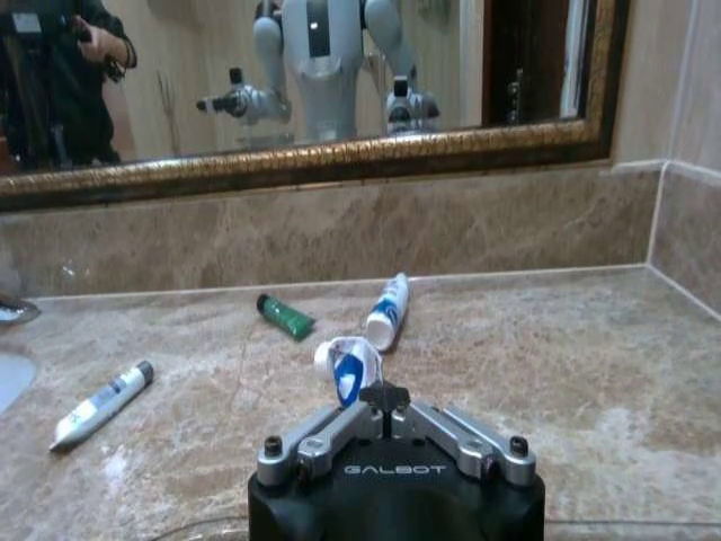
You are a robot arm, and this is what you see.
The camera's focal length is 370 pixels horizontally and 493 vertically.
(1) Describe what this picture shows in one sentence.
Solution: A black and silver gripper reaches over a brown marble-look counter with several tubes on it, below a framed mirror that reflects a robot and part of a person.
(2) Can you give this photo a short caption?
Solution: A robot gripper among scattered tubes on a bathroom counter.
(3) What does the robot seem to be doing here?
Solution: It seems to be picking up a white and blue tube from the counter.
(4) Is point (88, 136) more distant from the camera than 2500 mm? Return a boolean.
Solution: False
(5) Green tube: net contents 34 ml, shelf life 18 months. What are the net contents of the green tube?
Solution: 34 ml
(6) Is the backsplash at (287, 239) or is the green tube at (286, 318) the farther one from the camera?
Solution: The backsplash sits farther back.
